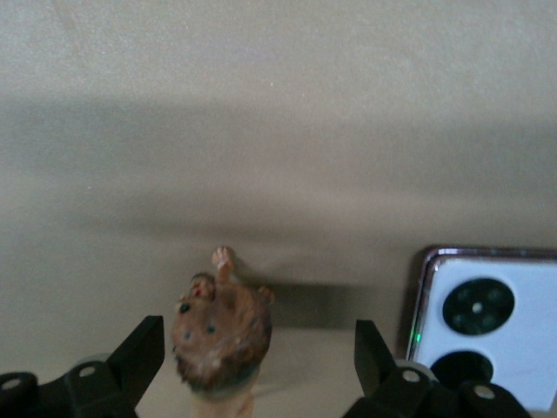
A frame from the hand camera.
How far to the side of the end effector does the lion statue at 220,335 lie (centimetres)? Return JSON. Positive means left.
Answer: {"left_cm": 1}
